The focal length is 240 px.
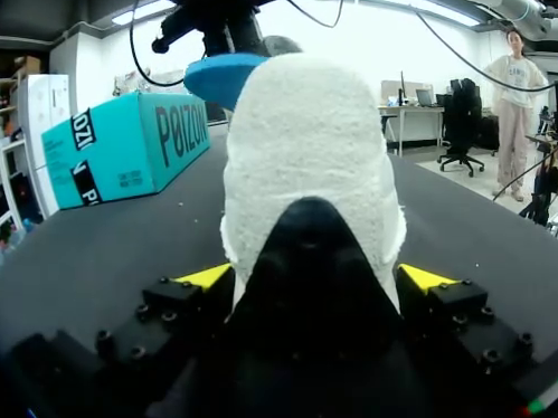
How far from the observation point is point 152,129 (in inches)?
12.58

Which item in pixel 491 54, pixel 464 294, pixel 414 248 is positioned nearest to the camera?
pixel 464 294

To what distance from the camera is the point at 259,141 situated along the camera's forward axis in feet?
0.238

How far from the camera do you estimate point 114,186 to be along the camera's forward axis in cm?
31.8

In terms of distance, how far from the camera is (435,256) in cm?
13.7

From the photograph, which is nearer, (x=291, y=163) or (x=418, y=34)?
(x=291, y=163)

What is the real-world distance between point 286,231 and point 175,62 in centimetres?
341.6

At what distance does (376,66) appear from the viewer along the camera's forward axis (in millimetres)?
2669

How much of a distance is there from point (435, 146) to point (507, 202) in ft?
6.853

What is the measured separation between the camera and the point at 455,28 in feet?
7.422

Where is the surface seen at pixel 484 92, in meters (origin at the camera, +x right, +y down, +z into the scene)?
(3.780, -2.124, 2.711)

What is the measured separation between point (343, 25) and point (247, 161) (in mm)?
3490

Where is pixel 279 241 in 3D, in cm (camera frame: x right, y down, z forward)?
(0.0, 1.0, 7.1)

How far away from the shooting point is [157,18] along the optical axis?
2150 millimetres

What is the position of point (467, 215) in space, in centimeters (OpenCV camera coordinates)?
(17.8, 1.1, 17.2)

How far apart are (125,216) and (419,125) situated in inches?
151.76

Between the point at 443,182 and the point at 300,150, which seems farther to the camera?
the point at 443,182

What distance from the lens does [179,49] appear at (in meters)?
2.419

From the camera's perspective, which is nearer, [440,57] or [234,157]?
[234,157]

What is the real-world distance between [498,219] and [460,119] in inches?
96.24

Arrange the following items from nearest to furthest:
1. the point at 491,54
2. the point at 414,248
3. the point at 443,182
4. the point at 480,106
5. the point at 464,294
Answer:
the point at 464,294 < the point at 414,248 < the point at 443,182 < the point at 480,106 < the point at 491,54

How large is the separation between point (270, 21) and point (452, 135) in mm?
2677

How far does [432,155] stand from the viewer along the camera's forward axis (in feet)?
9.250
